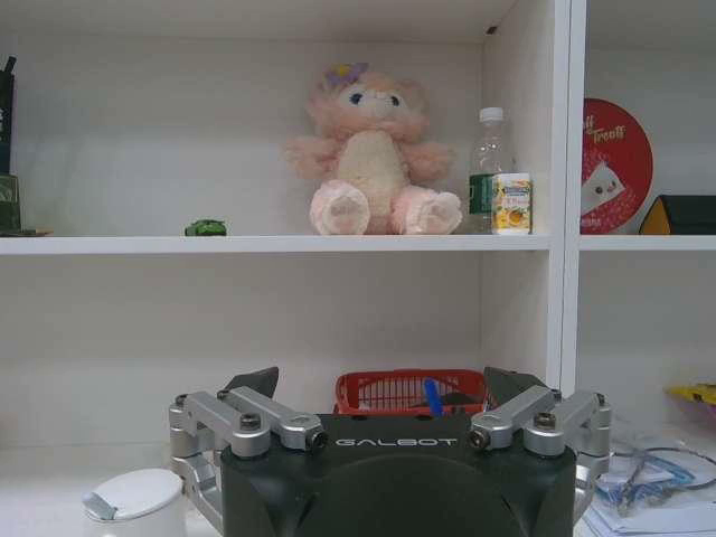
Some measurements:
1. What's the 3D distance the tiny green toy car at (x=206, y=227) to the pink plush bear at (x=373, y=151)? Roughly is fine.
253 millimeters
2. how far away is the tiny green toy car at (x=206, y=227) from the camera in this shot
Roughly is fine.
585 millimeters
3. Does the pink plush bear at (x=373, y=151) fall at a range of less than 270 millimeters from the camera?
No
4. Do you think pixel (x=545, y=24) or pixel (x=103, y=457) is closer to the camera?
Pixel (x=545, y=24)
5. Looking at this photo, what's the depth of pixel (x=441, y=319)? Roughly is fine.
776 millimeters
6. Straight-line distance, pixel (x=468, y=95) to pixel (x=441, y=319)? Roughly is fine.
387 millimeters
